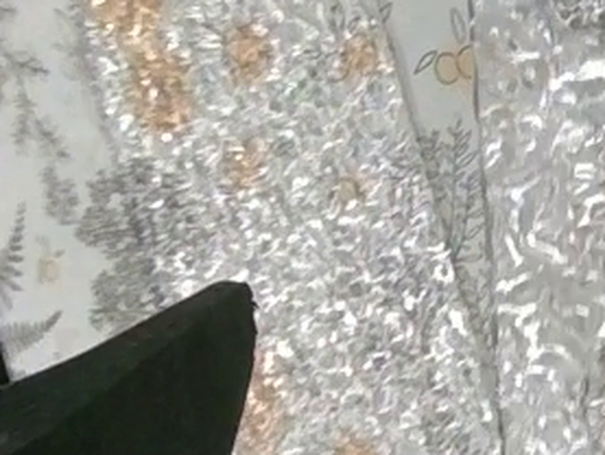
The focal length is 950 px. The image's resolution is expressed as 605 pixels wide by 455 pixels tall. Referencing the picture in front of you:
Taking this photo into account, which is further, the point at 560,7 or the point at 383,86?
the point at 383,86

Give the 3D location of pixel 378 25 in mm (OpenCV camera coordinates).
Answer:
(24, -61, 288)

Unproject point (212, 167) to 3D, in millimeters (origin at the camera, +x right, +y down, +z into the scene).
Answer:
(-28, -21, 334)

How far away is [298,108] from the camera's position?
0.310m

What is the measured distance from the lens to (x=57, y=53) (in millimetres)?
368

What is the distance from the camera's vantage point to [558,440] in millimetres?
275

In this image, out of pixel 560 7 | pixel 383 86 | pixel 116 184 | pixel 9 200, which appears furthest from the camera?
pixel 9 200

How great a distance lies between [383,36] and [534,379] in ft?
0.371

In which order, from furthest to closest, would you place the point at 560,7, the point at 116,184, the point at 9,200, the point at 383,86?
the point at 9,200 → the point at 116,184 → the point at 383,86 → the point at 560,7

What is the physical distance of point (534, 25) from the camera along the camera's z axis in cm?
25.9

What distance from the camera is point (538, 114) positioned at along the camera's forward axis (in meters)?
0.262

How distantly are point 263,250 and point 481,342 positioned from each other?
0.272ft

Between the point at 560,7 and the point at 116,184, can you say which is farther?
the point at 116,184

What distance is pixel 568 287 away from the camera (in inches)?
10.44

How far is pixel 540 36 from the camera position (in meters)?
0.258

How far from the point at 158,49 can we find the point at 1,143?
0.289 ft

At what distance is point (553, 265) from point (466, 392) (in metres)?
0.051

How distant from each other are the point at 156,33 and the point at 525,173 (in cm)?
14.2

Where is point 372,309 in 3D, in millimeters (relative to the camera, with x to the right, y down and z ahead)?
(23, 26, 306)

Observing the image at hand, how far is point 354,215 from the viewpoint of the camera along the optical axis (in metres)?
0.304

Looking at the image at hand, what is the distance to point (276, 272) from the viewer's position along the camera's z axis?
1.066 feet

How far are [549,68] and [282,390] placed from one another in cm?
14.4
